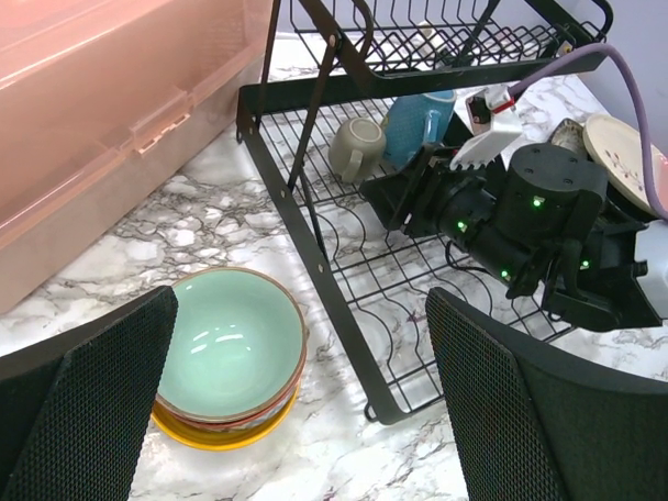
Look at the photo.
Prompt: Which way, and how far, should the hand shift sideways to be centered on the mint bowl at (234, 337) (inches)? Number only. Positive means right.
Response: -2.3

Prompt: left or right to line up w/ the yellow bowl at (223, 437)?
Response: left

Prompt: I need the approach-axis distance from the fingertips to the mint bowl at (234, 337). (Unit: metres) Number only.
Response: 0.077

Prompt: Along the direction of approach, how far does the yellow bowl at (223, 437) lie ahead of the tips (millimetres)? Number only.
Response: 8

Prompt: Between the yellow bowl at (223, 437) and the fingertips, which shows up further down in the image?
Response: the yellow bowl at (223, 437)

